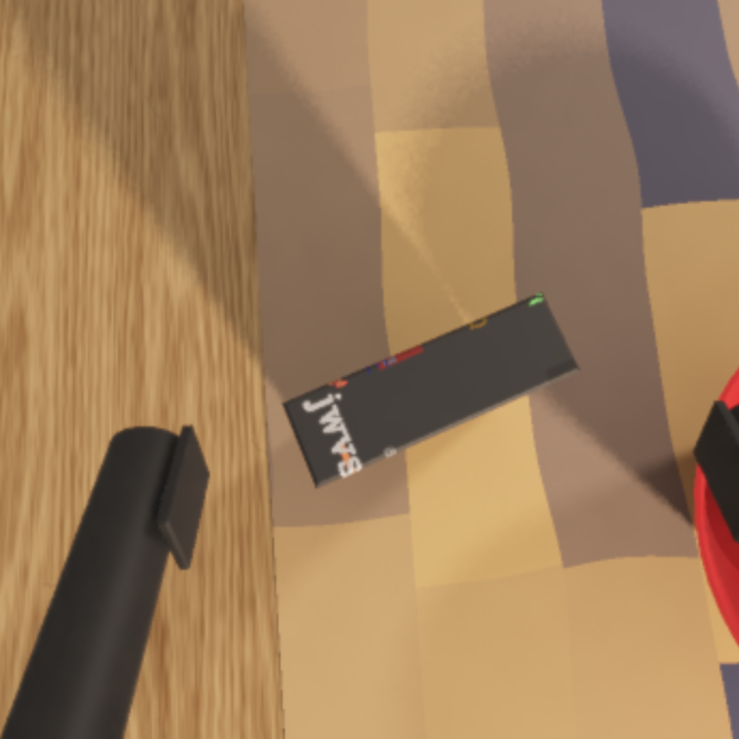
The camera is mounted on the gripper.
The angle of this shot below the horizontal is 83 deg.
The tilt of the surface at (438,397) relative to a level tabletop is 0 deg.
